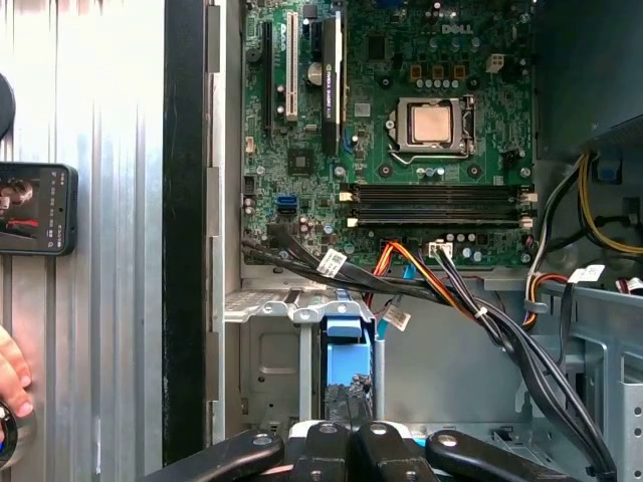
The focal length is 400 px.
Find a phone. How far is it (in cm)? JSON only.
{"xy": [35, 208], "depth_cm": 33.8}
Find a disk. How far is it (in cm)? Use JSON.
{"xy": [347, 346], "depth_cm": 19.4}
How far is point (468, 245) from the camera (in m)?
0.331
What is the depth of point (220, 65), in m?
0.185
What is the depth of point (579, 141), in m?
0.288
